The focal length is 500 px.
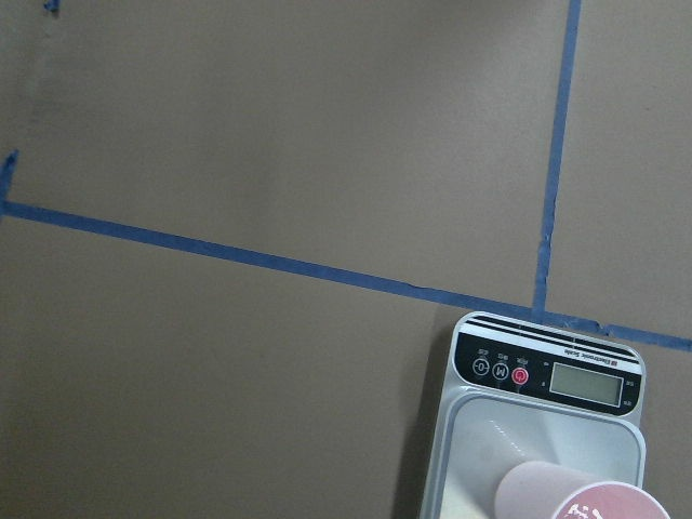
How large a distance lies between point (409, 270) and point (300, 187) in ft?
0.338

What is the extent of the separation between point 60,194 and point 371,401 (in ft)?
0.878

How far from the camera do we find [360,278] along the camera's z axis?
37.4cm

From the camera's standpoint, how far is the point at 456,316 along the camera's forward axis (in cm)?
37.8

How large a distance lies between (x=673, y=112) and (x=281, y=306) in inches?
14.12

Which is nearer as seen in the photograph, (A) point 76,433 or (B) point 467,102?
(A) point 76,433

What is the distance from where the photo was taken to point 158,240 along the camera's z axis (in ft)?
1.183

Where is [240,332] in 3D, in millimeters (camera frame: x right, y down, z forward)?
(-76, 50, 360)

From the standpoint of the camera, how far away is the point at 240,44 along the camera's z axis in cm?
38.3

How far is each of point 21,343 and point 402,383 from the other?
26.7 cm

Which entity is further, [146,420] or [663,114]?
[663,114]

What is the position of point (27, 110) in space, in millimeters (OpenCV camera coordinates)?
(-230, -109, 360)

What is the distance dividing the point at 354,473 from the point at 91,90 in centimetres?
33.6

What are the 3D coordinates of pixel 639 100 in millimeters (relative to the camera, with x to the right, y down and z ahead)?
(242, -134, 414)

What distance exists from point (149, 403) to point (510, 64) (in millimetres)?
377

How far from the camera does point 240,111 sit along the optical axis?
377 millimetres

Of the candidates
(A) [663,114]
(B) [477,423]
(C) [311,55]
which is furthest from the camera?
(A) [663,114]

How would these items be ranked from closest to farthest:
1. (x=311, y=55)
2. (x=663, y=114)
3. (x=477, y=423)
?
(x=477, y=423) < (x=311, y=55) < (x=663, y=114)

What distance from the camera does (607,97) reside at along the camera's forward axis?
41.1cm

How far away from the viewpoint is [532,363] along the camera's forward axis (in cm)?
36.1

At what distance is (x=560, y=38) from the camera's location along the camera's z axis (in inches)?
16.22

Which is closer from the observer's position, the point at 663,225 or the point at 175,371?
the point at 175,371

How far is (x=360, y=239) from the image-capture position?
1.237 ft
